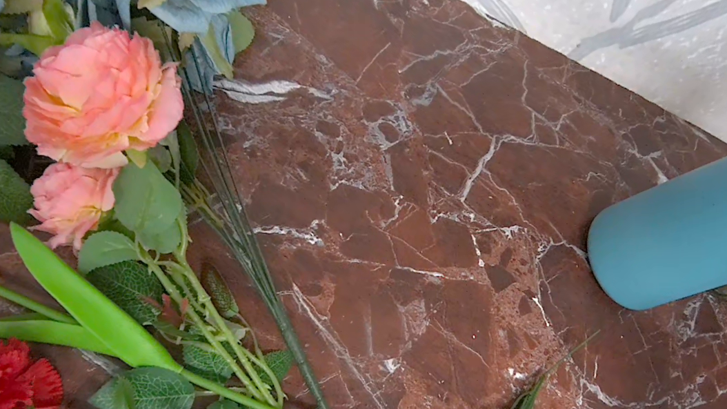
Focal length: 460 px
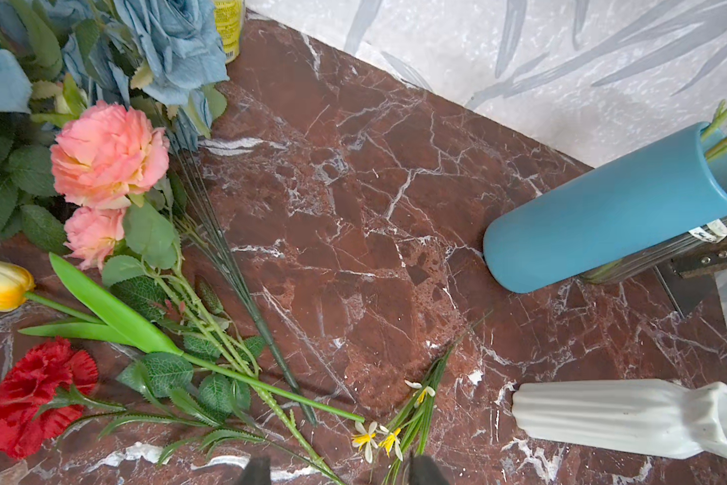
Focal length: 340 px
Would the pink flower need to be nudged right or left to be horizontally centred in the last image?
Right.
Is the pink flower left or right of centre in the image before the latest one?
Left.
